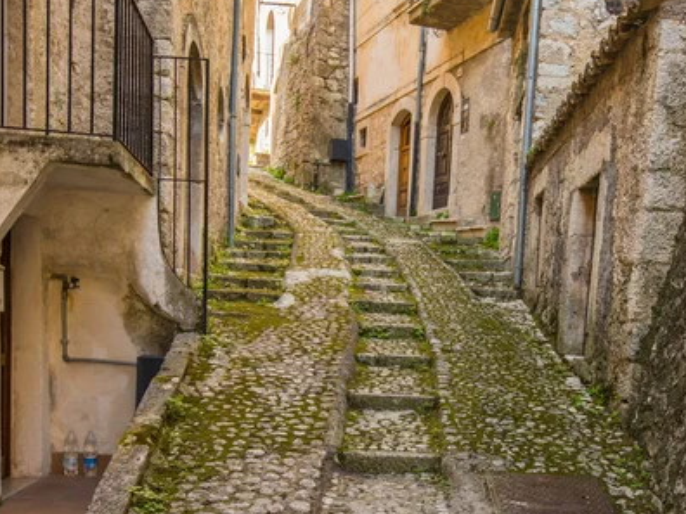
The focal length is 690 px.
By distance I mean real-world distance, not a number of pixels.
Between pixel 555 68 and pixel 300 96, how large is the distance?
11674 millimetres

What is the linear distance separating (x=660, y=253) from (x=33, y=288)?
190 inches

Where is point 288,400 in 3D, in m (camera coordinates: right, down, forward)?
(-0.40, 1.06, 5.03)

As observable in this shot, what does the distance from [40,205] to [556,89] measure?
6068 millimetres

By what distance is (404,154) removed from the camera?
15598mm

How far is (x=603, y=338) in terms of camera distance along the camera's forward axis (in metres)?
5.17

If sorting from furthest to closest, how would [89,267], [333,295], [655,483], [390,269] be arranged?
[390,269], [333,295], [89,267], [655,483]

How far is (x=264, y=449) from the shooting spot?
428 centimetres

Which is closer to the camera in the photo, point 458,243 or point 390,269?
point 390,269

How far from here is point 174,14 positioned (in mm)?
6429

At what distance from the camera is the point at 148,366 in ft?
19.5

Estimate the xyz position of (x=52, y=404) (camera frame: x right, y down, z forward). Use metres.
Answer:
(-2.50, 1.27, 5.98)

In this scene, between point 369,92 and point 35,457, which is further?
point 369,92

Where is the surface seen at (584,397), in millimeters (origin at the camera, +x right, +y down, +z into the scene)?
(1862, 1081, 5206)

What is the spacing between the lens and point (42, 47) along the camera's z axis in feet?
17.5

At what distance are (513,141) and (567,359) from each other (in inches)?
176

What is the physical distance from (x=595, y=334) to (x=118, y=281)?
4022mm

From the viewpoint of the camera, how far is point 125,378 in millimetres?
6079

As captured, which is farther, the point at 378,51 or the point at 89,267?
the point at 378,51

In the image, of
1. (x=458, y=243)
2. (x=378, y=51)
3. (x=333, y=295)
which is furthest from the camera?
(x=378, y=51)

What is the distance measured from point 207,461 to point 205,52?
5.51 metres

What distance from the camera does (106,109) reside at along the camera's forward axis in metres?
6.00

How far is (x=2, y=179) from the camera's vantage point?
4.24 m
